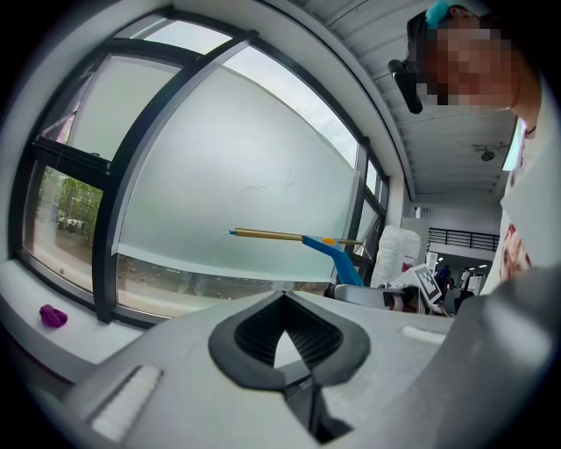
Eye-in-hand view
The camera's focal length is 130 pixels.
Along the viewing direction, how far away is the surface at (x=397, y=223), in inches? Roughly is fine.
Roughly 63 inches.

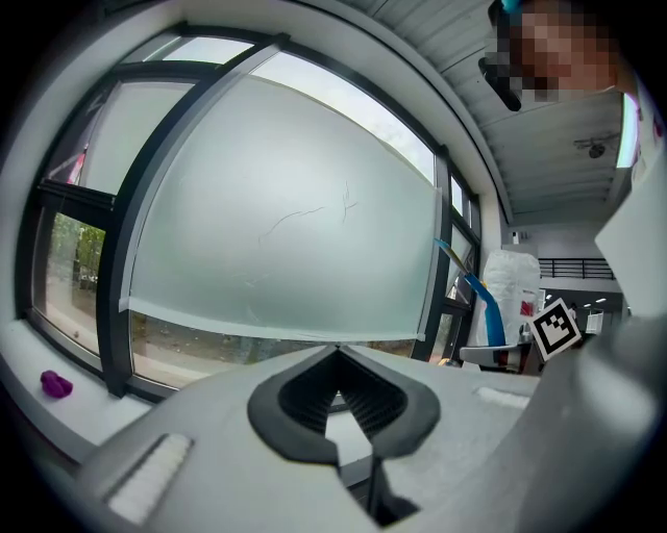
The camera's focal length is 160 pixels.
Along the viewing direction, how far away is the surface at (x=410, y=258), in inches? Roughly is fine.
Roughly 38 inches.

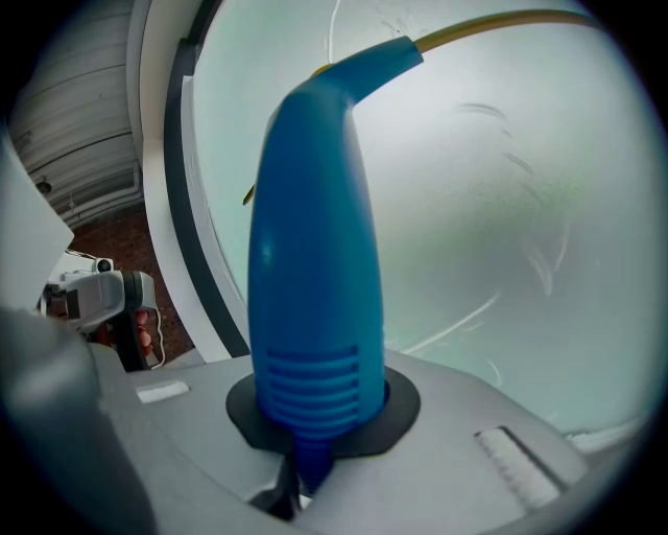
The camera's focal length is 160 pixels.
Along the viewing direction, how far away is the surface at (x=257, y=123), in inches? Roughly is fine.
Roughly 14 inches.

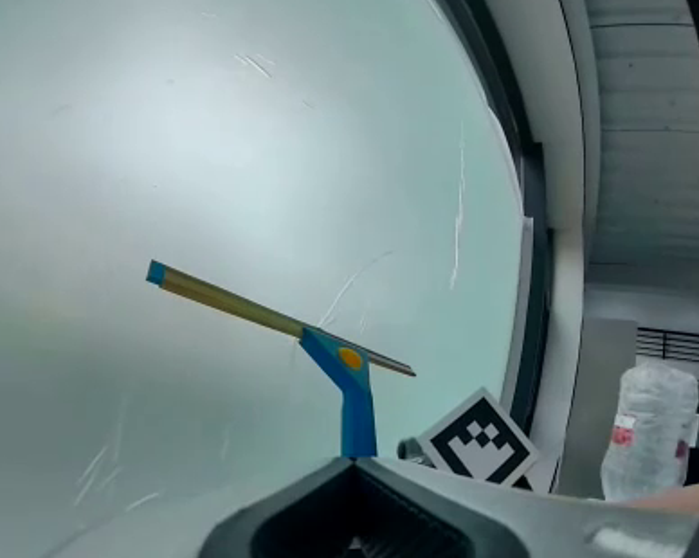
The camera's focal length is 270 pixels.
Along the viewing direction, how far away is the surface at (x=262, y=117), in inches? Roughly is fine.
Roughly 8 inches.

